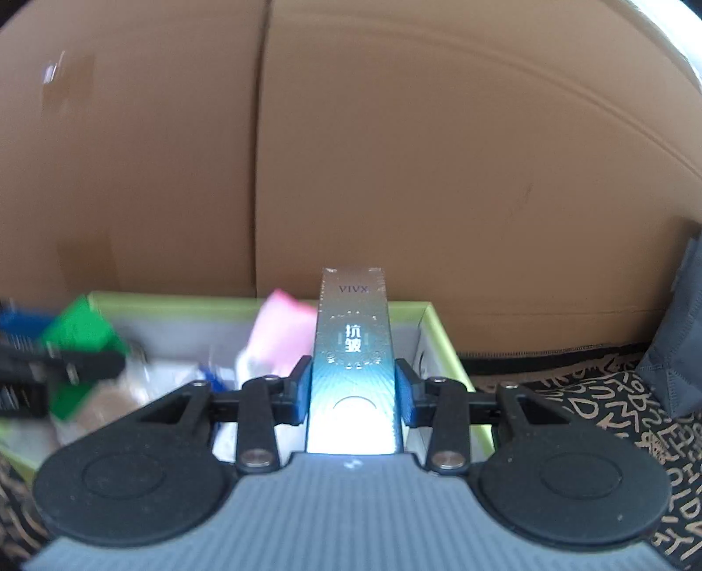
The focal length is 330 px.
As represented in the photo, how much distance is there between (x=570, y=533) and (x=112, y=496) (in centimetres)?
8.3

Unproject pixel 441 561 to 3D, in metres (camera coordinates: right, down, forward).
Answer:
(0.014, 0.042, 0.039)

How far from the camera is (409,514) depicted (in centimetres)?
4.9

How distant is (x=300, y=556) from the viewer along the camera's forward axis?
40 mm

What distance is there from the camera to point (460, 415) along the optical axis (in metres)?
0.077

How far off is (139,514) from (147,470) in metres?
0.012

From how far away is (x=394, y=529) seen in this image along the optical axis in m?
0.046

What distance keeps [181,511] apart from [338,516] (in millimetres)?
29

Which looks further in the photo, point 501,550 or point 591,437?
point 591,437

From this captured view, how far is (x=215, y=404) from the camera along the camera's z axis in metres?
0.084

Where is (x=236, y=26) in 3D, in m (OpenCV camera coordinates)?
(-0.083, -0.188, 0.158)

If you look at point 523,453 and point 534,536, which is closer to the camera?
point 534,536

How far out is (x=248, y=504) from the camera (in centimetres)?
5.0

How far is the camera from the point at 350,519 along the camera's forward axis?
0.048 meters

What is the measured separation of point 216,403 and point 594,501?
0.315 ft

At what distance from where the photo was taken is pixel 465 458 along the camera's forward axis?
0.063 metres

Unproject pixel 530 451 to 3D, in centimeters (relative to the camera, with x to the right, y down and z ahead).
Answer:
(3.9, 3.4, 6.0)

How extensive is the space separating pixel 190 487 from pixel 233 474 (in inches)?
0.43

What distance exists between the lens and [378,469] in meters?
0.061

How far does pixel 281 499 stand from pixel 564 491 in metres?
0.055
